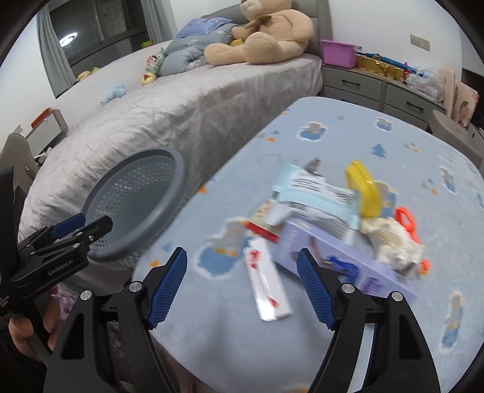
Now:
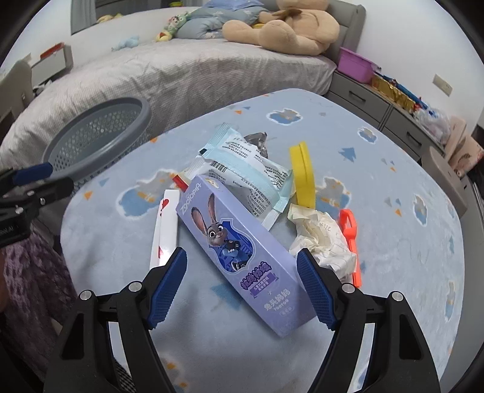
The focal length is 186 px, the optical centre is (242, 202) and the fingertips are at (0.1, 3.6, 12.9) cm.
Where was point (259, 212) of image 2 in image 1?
[342, 236]
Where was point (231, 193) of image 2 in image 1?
[319, 228]
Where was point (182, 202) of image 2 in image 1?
[278, 249]
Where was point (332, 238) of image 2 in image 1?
[402, 237]
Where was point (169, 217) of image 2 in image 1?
[267, 266]
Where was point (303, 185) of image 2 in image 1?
[370, 200]
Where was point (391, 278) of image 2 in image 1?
[445, 252]
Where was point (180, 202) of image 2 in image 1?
[273, 249]
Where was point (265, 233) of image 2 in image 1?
[361, 254]
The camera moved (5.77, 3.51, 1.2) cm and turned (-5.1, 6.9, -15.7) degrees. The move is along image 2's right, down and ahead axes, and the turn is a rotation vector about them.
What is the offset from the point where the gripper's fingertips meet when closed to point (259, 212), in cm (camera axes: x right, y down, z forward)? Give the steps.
In image 1: (342, 236)
Lens distortion: too large to triangulate
Depth by eye ≈ 18.4 cm
Right of the camera = (x − centre x) × depth ÷ focal length = (259 − 242) × 18.4 ÷ 186 = 1.7 cm
Down from the camera = (y − centre y) × depth ÷ focal length = (212 − 202) × 18.4 ÷ 186 = 1.0 cm
Offset = (right, down, depth) − fingertips = (1.7, 1.0, 18.4) − (0.1, 3.6, 12.9) = (1.6, -2.6, 5.5) cm
Would closing now pinch that exact spot? no
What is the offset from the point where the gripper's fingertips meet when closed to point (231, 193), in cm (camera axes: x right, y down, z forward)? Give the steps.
In image 1: (319, 228)
Lens distortion: too large to triangulate
Depth by eye ≈ 17.1 cm
Right of the camera = (x − centre x) × depth ÷ focal length = (231 − 242) × 17.1 ÷ 186 = -1.0 cm
Down from the camera = (y − centre y) × depth ÷ focal length = (193 − 202) × 17.1 ÷ 186 = -0.8 cm
Offset = (right, down, depth) − fingertips = (-1.0, -0.8, 17.1) − (0.1, 3.6, 12.9) = (-1.1, -4.4, 4.2) cm
Would closing now pinch that exact spot? no
